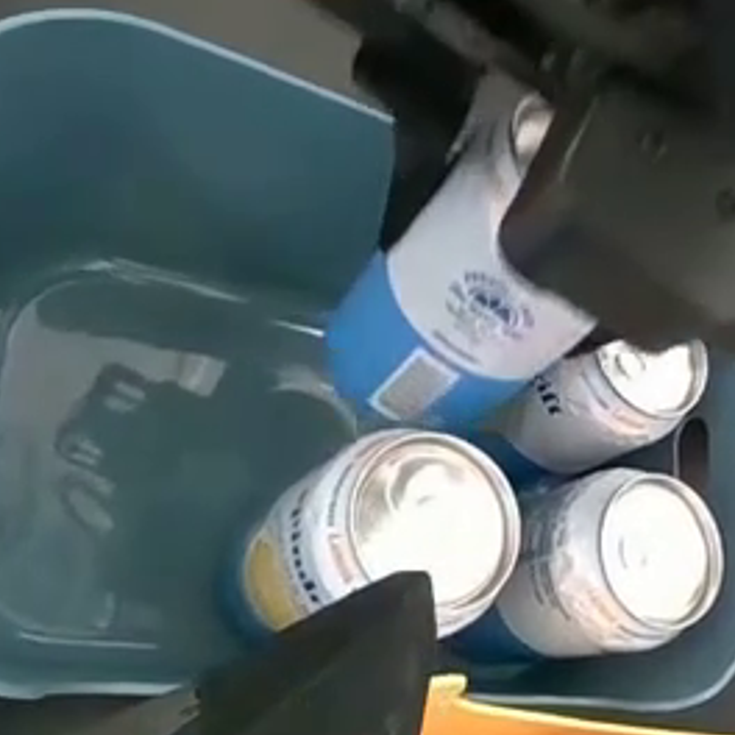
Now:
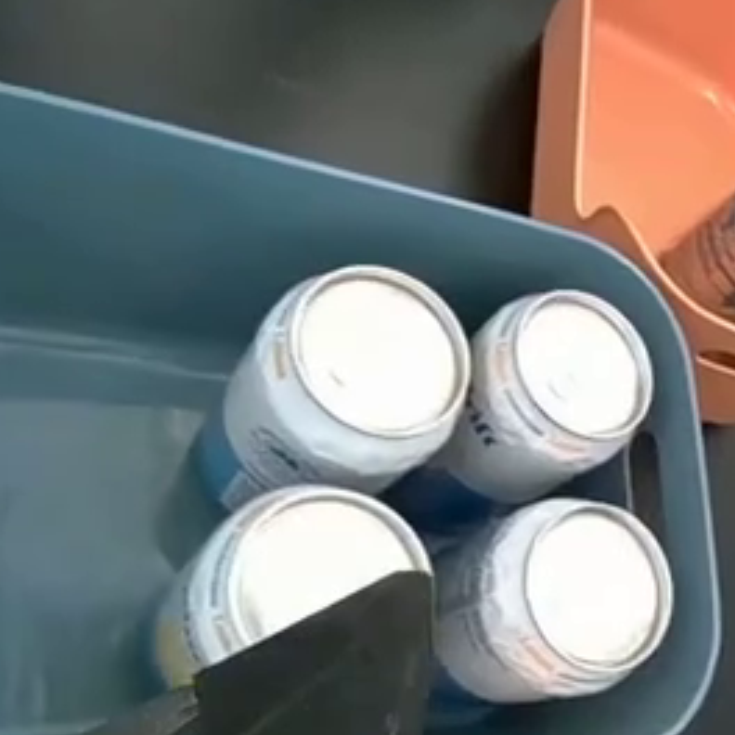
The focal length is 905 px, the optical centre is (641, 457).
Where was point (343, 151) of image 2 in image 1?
hidden
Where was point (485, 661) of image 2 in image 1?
[548, 612]
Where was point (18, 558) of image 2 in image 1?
[118, 471]
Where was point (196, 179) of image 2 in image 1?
[340, 140]
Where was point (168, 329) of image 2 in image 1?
[273, 279]
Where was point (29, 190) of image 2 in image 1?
[191, 132]
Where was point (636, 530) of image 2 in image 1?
[692, 503]
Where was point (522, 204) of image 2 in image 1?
hidden
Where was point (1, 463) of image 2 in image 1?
[112, 382]
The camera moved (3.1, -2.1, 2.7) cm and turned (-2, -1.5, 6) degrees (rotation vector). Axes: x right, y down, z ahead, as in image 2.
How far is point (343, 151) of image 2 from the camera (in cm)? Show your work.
Same point in image 1: hidden, so can't triangulate
Estimated depth: about 42.7 cm
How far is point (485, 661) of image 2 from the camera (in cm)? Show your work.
Same point in image 1: (548, 612)
Lens distortion: small
Corrected for the turn = (548, 612) rotated by (2, 1.5, -6) degrees = (587, 587)
Shift in x = 587 - 485 = 102 px
Pixels from centre = 587 - 641 = -54 px
Depth = (focal length * move right - pixels from centre * move ahead) / shift = (905 * 3.1 - (-54) * 2.7) / 102 = (2805.5 - (-145.8)) / 102 = 2951.3 / 102 = 28.9 cm
